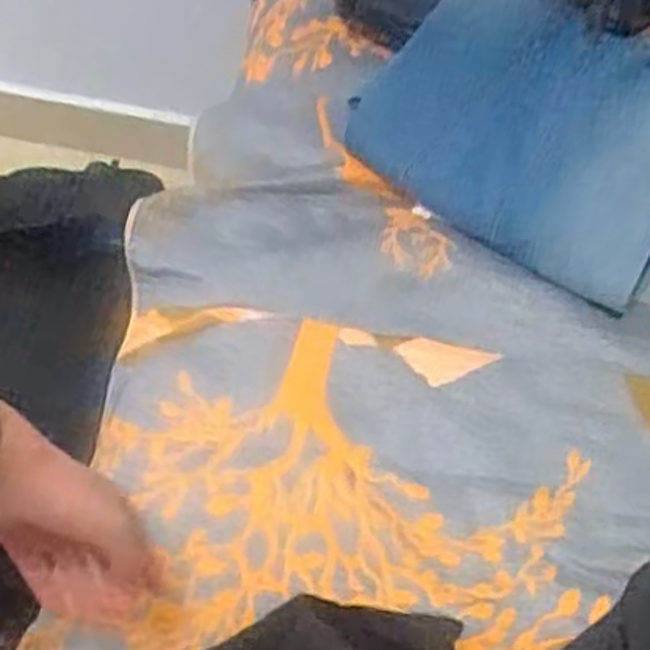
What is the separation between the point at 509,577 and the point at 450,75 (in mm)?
488

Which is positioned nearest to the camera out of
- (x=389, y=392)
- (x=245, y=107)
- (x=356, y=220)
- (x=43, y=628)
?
(x=43, y=628)

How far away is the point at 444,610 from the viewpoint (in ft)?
2.421

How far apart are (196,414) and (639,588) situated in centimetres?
39.3

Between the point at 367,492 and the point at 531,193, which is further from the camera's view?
the point at 531,193

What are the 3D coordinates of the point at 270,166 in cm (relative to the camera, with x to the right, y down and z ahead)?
(-5.4, -15.6, 96.4)

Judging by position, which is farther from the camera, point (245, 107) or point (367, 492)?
point (245, 107)

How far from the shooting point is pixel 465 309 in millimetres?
871

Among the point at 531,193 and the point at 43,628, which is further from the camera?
the point at 531,193

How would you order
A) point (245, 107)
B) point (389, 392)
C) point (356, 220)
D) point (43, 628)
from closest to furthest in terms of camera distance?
point (43, 628), point (389, 392), point (356, 220), point (245, 107)

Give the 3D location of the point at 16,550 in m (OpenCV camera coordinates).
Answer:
(-0.193, 0.142, 0.606)

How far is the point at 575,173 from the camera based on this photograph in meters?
0.908

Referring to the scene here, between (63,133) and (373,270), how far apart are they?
937 millimetres

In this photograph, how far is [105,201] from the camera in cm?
129.5

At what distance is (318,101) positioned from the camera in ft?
3.217

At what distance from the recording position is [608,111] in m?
0.913

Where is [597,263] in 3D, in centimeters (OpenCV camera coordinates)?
(25.2, -5.6, 87.6)

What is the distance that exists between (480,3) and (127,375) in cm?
49.2

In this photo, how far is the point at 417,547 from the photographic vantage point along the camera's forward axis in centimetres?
76.5

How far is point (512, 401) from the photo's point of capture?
2.723ft

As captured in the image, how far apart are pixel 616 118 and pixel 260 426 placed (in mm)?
448

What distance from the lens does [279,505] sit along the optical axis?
0.783 m

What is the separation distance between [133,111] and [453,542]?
1.048m
